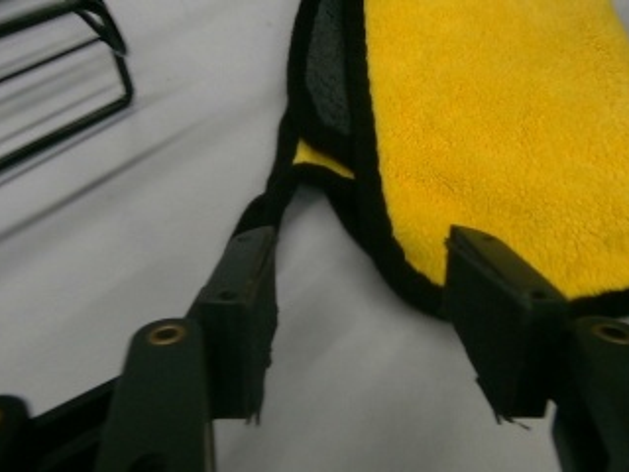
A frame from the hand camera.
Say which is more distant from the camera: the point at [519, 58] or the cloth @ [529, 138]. Probably the point at [519, 58].
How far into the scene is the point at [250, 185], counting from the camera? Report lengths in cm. 16.0 cm from the camera.
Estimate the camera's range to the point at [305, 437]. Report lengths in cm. About 12.1 cm from the camera.
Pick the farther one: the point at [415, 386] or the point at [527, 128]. The point at [527, 128], by depth.
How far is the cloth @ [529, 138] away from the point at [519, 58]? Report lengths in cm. 4.9 cm
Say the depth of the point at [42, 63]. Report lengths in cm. Roughly 18.0 cm.
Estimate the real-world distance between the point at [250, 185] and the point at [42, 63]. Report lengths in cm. About 10.8 cm, straight-line.
